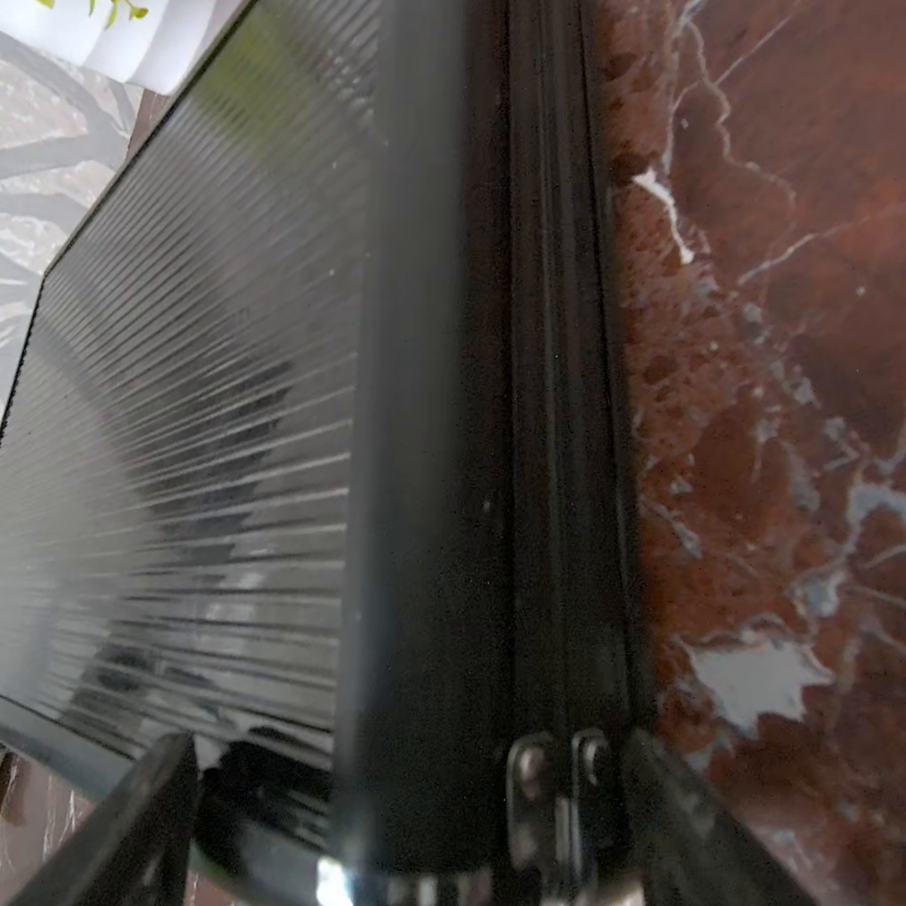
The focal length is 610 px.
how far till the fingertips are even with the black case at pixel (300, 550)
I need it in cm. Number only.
2.3
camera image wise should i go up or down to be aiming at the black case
up
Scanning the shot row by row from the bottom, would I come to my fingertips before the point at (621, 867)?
nope
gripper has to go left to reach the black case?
yep
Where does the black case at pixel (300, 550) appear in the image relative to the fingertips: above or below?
above
